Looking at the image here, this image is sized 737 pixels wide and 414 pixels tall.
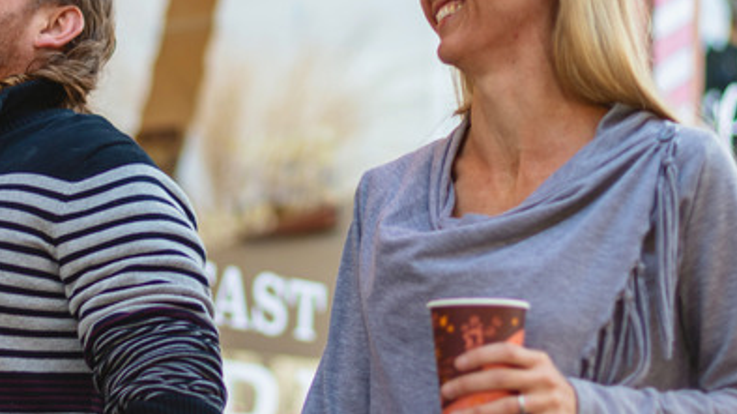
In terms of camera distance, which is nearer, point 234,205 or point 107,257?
point 107,257

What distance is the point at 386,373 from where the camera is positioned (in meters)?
2.29

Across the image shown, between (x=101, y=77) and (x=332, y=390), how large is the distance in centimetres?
86

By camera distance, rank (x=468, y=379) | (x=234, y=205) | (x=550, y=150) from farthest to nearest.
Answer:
(x=234, y=205) → (x=550, y=150) → (x=468, y=379)

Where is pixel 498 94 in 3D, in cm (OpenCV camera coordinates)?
(19, -16, 240)

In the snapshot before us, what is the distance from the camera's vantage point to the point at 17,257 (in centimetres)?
247

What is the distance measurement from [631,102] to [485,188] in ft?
0.79

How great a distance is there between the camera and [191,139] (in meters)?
6.07

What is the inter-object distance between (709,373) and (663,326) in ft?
0.28

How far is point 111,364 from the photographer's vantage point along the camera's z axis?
2.36 metres

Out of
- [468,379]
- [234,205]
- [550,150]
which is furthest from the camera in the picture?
[234,205]

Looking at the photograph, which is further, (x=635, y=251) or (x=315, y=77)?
(x=315, y=77)

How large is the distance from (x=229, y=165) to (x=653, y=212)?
4.03m

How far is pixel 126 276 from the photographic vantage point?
239 cm

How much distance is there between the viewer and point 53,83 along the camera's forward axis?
2805mm

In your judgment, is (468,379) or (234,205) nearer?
(468,379)

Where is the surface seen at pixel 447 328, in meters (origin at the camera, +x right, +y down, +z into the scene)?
(0.09, 0.14, 1.96)

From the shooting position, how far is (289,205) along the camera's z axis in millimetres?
6067

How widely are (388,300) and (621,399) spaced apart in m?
0.39

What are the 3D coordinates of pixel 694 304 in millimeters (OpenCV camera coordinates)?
(423, 126, 2192)

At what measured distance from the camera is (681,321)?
2219mm

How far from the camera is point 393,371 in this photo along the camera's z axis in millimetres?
2275

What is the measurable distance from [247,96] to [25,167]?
3.79 m
